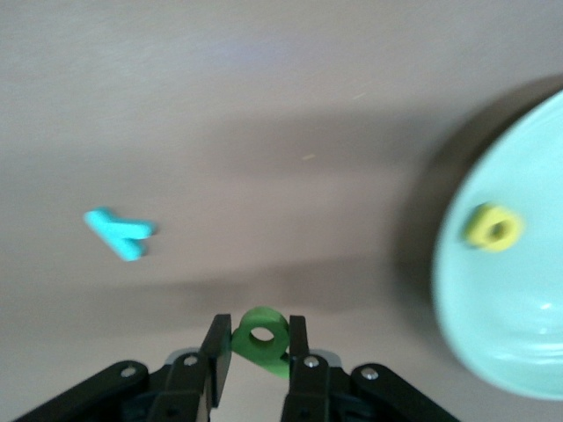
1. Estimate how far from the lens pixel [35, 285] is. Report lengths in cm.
Estimated at 20.3 centimeters.
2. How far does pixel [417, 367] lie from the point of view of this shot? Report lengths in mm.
The camera is 232 millimeters from pixel [417, 367].
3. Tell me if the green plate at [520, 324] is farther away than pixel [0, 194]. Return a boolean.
True
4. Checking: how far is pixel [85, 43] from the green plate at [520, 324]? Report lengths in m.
I'd say 0.294 meters.
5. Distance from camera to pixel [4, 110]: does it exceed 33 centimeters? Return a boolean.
False
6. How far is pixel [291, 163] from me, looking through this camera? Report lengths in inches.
Roughly 7.2 inches.
